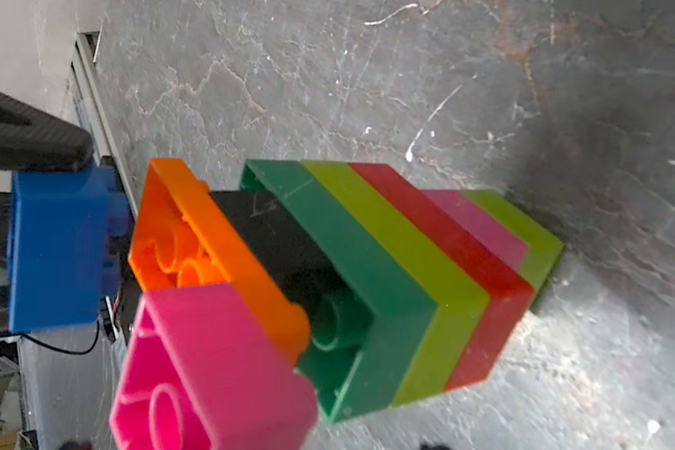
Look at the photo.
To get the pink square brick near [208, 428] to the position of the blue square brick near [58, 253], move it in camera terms 3.8 centimetres left, 1.6 centimetres up and 4.4 centimetres forward.
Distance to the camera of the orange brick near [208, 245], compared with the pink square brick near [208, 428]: farther.
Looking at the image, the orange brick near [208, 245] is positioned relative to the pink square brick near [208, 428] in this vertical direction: up.
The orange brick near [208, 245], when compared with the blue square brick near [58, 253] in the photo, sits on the right.
